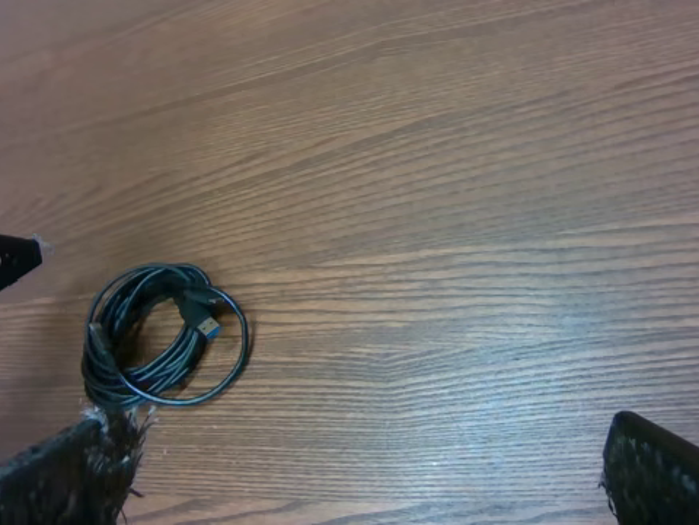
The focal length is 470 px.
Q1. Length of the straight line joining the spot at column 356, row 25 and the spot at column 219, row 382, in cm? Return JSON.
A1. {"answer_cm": 36}

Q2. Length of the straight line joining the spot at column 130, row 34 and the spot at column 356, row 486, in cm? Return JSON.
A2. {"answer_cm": 59}

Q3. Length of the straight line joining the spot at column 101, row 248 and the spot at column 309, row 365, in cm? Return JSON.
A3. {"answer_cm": 25}

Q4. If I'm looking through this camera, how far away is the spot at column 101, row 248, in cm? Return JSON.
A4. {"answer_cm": 46}

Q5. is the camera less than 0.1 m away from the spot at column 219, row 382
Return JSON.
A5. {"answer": false}

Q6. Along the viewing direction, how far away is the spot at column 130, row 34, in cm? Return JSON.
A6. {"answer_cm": 60}

